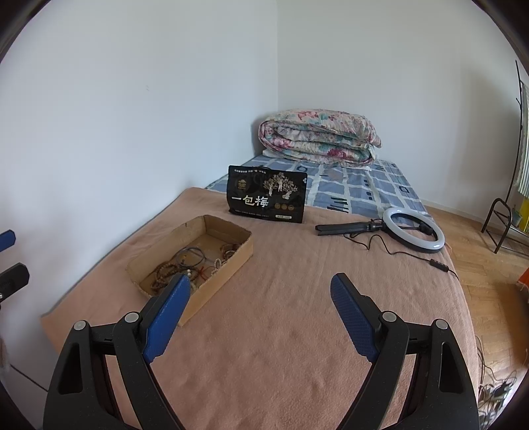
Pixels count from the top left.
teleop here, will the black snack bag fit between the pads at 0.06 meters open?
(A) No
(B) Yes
A
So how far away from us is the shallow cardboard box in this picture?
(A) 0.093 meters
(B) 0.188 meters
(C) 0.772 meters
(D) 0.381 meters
D
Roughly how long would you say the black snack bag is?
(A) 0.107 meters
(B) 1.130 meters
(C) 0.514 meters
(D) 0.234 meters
D
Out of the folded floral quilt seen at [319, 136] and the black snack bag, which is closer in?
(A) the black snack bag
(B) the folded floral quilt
A
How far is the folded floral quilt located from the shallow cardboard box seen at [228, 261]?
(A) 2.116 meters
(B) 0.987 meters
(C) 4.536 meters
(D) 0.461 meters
B
